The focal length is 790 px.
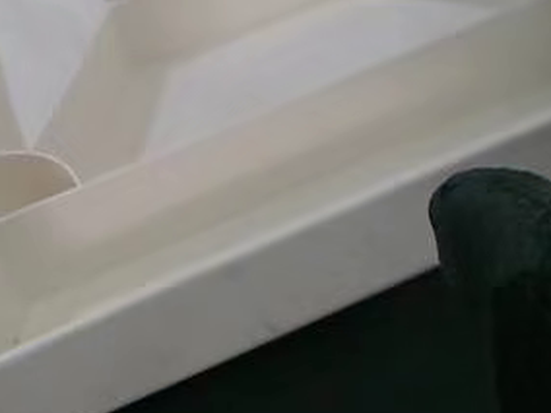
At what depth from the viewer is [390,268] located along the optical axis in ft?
0.737

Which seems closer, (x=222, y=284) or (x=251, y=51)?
(x=222, y=284)

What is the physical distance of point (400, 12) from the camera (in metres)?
0.336

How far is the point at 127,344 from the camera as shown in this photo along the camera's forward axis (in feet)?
0.664

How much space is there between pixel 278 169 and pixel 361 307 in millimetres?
47

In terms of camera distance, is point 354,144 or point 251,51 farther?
point 251,51

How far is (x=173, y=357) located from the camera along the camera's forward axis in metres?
0.210

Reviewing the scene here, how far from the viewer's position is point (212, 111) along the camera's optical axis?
30.9cm

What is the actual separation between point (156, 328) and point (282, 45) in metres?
0.168

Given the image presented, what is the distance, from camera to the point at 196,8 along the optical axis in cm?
33.9

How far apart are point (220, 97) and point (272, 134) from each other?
8.3cm

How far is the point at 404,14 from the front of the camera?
334 mm

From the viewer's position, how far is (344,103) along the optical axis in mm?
246

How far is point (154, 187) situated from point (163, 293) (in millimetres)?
41

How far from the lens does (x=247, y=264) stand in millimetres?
206

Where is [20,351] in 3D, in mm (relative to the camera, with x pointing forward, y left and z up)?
(190, 62, -36)

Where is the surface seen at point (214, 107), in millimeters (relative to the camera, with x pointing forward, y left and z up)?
(311, 24, 39)

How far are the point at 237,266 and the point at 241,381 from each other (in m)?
0.033

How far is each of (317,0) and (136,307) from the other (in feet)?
0.658

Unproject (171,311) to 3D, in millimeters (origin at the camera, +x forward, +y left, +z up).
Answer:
(203, 26, -26)
